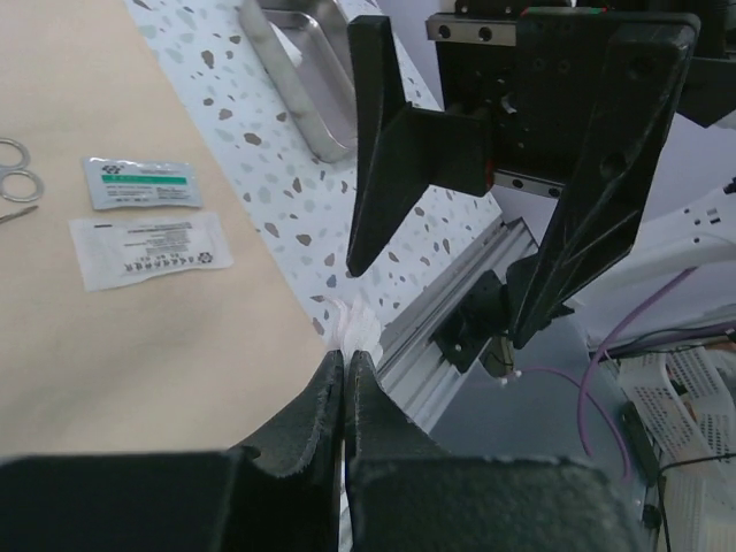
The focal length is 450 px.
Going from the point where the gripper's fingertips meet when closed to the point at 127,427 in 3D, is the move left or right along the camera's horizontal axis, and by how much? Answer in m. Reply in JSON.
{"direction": "left", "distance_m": 0.176}

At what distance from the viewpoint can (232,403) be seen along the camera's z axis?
38.8cm

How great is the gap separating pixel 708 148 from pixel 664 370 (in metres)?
0.44

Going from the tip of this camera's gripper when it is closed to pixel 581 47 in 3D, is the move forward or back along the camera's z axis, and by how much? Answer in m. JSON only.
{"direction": "forward", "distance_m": 0.021}

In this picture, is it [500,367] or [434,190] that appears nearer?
[500,367]

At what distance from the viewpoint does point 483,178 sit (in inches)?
9.61

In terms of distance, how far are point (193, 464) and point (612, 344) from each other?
965 millimetres

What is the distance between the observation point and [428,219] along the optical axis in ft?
2.23

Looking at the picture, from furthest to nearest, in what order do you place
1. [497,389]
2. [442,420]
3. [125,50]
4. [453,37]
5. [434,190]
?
[434,190] → [497,389] → [442,420] → [125,50] → [453,37]

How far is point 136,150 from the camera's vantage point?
15.93 inches

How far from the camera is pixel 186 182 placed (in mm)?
426

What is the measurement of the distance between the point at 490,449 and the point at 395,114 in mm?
500

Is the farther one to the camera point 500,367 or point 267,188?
point 500,367

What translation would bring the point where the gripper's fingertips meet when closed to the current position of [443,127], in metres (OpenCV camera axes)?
(0.044, -0.104, 0.086)

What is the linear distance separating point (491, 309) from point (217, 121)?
41.5cm

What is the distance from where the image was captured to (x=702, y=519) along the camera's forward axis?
3.017ft

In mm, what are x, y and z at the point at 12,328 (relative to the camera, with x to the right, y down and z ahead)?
(-250, 33, 305)

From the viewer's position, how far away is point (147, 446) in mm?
335

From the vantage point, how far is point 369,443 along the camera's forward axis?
7.5 cm

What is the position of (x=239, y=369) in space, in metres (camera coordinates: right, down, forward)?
(-0.122, 0.081, 0.402)

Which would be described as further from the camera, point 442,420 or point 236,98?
point 442,420

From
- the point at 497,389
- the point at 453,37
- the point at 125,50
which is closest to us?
the point at 453,37

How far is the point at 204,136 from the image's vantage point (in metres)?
0.46

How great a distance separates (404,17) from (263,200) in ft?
1.72

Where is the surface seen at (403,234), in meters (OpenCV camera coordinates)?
(0.039, -0.064, 0.628)

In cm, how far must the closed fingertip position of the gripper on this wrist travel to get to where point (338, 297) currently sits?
36.6

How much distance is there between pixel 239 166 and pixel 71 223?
18.0cm
